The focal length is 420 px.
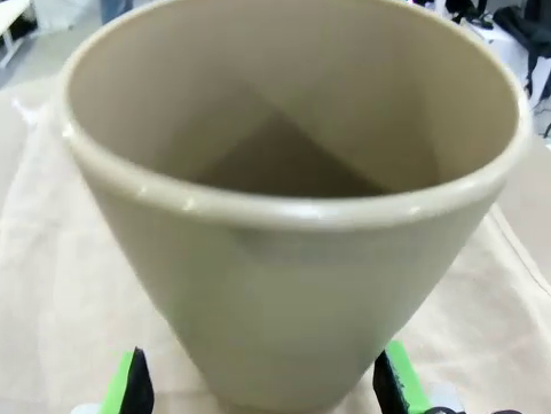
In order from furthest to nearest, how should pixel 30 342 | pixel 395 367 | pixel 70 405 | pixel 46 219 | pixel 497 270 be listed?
pixel 46 219 > pixel 497 270 > pixel 30 342 > pixel 70 405 > pixel 395 367

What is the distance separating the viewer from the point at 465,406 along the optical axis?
0.178 metres

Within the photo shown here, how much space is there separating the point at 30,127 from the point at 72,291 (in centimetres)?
21.3

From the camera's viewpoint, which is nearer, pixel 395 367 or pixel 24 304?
pixel 395 367

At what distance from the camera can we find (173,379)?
19.0 cm

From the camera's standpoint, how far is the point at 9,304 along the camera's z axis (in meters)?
0.212

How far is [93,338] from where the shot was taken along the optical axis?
0.665 feet

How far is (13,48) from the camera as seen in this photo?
8.301ft

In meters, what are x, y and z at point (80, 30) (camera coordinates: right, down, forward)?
(-1.448, -1.329, 2.681)

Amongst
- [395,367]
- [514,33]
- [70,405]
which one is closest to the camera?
[395,367]

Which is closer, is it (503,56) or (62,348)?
(62,348)

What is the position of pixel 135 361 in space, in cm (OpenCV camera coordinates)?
(-4.4, 4.8, 11.9)

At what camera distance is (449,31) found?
0.296 feet

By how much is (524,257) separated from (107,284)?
0.272 meters

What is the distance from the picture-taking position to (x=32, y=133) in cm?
34.2

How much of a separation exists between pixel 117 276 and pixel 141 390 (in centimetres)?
12.6

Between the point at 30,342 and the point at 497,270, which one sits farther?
the point at 497,270

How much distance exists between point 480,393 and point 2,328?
0.269m

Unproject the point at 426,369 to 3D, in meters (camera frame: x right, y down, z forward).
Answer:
(0.078, 0.084, 0.194)

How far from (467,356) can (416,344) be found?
30mm

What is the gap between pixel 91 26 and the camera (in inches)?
106.43

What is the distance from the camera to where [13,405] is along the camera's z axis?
16.9 cm

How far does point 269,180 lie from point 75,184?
0.697 ft
